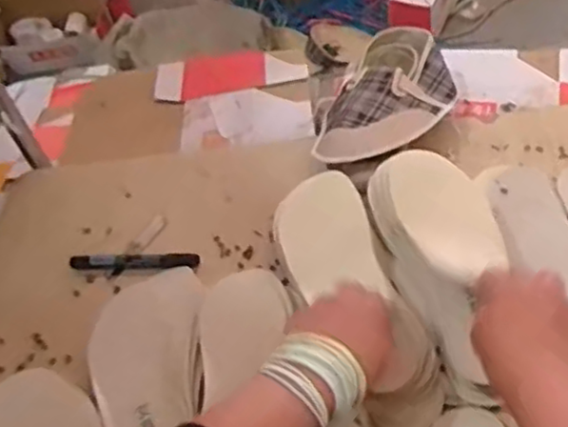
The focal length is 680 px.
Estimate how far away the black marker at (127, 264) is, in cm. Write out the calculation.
Edge pixels: (69, 264), (200, 261)
Real span across the line of sight ≈ 13.9 cm
Apparent span = √((200 - 69)² + (264 - 261)²) = 131 px
Distance = focal length × real span / apparent span = 680 × 13.9 / 131 = 72.2 cm
